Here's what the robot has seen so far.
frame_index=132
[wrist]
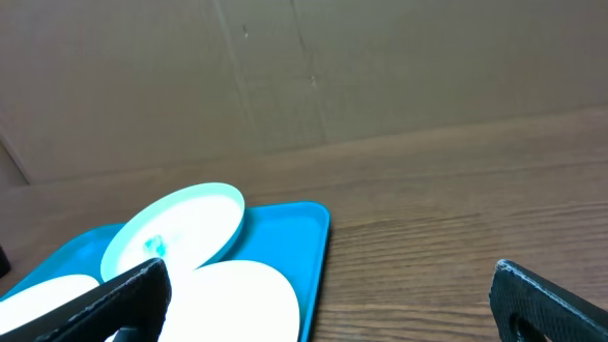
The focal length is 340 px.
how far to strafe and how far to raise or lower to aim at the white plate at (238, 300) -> 0.092 metres left; 0.203 metres down
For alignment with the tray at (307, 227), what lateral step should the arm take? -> 0.029 metres left
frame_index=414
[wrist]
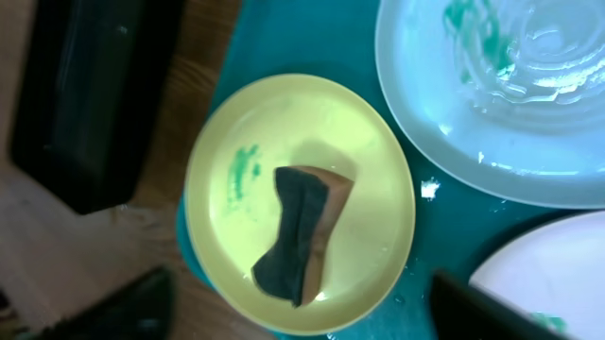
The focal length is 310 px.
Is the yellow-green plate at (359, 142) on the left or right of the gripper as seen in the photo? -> Right
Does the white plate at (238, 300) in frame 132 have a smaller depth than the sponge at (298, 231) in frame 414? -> No
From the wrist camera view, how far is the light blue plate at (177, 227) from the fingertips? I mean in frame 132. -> 0.440 metres
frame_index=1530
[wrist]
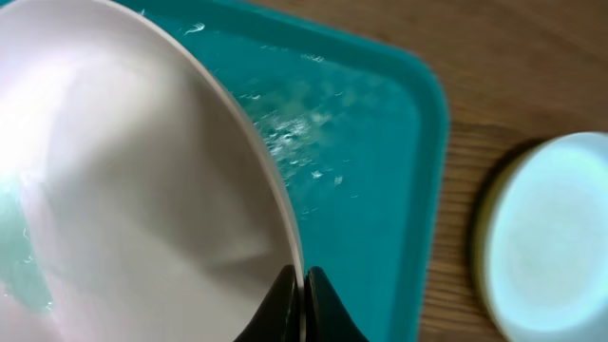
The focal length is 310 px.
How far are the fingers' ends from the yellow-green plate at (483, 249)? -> 0.206 metres
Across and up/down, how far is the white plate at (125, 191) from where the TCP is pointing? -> 0.071 metres left; 0.012 metres up
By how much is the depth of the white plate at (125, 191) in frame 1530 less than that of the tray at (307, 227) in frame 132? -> 0.301 metres
